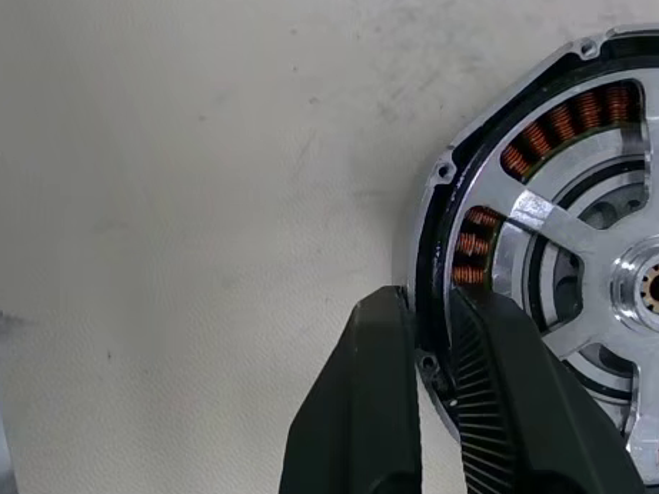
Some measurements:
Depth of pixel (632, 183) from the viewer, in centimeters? 9.7 cm
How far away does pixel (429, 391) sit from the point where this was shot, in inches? 4.1 in
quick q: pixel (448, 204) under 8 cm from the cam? No
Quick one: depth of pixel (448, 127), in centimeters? 12.2 cm
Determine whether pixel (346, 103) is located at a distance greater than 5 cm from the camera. Yes
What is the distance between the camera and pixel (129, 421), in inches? 4.7 in
